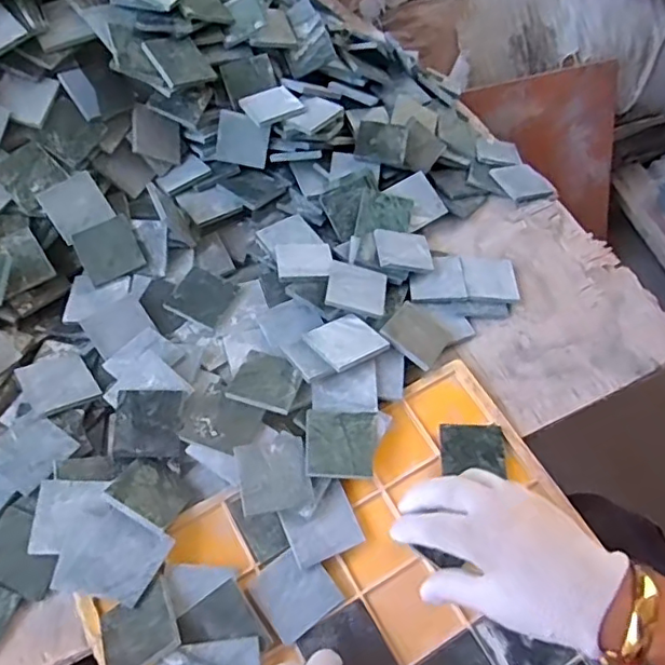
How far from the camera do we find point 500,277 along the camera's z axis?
0.551 meters

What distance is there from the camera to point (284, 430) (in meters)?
0.463

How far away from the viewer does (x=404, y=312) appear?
1.674 feet

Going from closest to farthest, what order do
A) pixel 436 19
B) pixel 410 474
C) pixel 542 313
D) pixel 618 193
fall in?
pixel 410 474
pixel 542 313
pixel 436 19
pixel 618 193

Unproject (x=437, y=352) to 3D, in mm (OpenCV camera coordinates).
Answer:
(86, 16, 502)

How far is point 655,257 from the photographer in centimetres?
114.5

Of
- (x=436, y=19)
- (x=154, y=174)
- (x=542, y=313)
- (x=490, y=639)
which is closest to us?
(x=490, y=639)

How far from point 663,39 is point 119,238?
0.987 meters

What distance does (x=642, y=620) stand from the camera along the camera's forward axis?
33.3 centimetres

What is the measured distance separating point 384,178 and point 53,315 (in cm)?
33.8

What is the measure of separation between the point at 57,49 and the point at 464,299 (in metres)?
0.424

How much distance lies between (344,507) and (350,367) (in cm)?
10.6

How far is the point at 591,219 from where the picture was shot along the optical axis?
45.39 inches

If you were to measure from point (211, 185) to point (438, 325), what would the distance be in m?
0.263

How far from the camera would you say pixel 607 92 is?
3.389 feet

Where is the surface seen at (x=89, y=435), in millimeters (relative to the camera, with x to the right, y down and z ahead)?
(-194, 82, 489)

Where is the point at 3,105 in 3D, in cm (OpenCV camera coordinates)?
(-28.8, -19.9, 53.8)

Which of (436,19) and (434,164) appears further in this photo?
(436,19)

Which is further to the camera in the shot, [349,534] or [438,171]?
[438,171]

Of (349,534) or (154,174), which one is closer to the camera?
(349,534)

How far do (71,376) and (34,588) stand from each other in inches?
6.27

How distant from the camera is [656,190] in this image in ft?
3.768

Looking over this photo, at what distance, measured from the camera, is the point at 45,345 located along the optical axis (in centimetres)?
53.1
